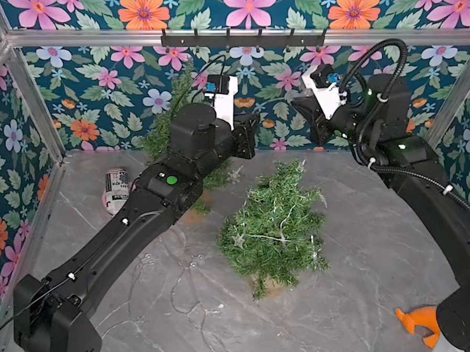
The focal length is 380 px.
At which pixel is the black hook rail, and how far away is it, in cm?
(292, 40), 93.4 cm
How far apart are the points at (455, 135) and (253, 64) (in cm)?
63.2
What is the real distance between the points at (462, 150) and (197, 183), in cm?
89.0
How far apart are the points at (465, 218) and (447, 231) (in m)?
0.028
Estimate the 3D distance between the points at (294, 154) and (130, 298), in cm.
66.9
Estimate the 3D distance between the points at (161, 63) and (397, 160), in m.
0.680
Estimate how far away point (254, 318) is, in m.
0.895
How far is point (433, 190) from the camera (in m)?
0.540
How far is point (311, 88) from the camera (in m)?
0.662
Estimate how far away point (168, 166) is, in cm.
60.1
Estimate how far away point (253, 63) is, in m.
1.031
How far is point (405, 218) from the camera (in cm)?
107.0
